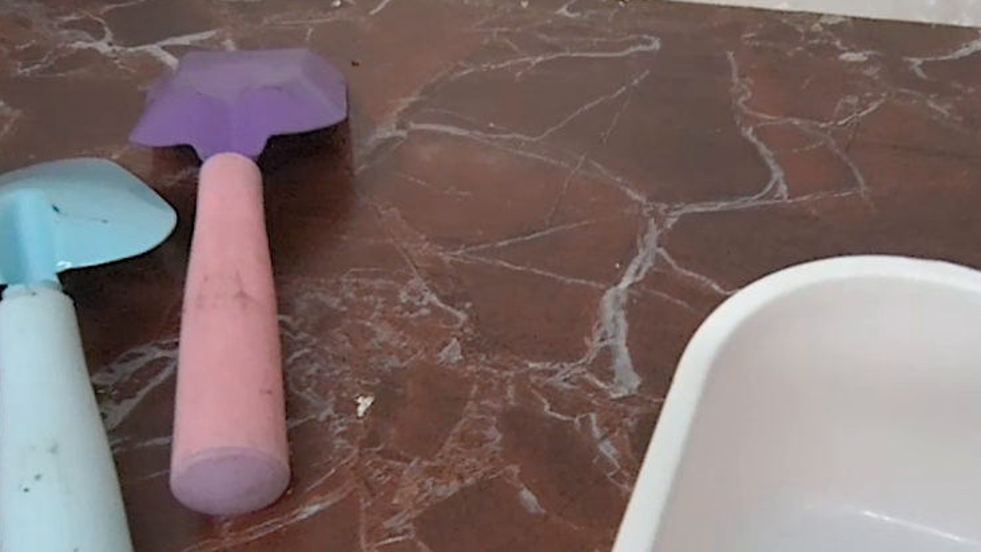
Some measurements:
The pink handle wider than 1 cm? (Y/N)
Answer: Y
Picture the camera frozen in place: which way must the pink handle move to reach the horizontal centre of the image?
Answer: right
